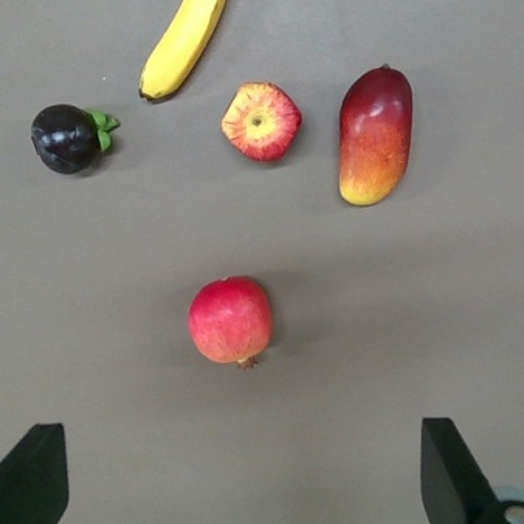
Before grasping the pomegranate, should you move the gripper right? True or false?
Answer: False
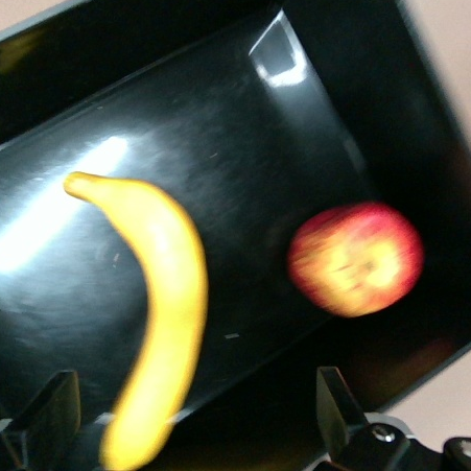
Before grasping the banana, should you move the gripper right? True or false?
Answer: False
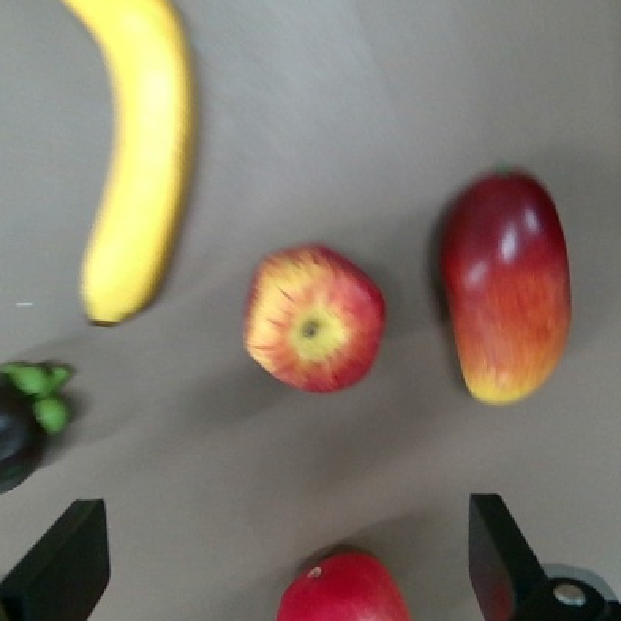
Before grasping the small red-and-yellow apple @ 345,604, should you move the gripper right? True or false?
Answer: True
